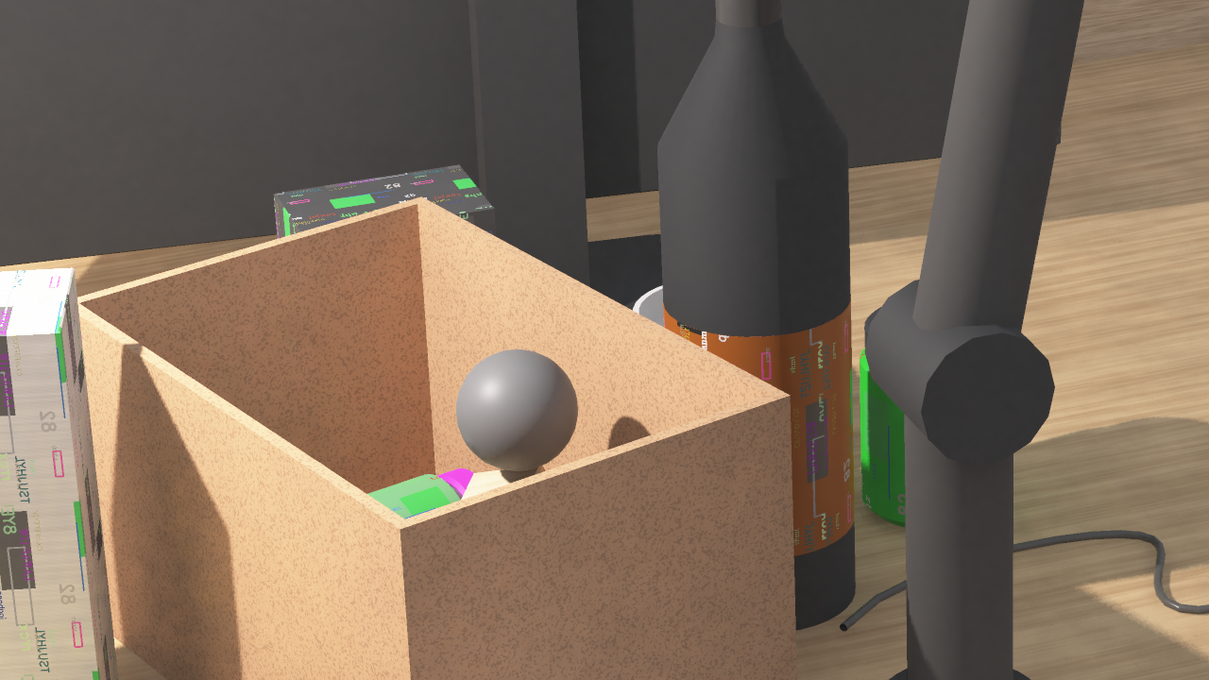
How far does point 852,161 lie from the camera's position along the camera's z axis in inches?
85.10

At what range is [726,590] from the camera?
5.514 feet

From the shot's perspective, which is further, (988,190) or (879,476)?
(879,476)

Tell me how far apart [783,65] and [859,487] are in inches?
11.98

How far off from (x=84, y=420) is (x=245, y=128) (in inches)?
15.35

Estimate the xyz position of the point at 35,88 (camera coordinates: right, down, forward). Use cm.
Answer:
(-30.4, -13.5, 204.8)

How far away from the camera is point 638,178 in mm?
2139

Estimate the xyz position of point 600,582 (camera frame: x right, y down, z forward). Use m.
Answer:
(-0.002, 0.103, 1.636)

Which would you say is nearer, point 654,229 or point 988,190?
point 988,190

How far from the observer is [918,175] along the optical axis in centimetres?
234.4

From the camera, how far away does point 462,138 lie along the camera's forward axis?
2109mm

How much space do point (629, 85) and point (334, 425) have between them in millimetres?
320

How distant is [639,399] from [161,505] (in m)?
0.23

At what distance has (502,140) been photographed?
2.08 metres

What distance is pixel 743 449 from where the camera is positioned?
1660mm

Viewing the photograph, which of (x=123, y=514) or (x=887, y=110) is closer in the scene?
(x=123, y=514)

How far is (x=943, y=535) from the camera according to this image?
5.357ft
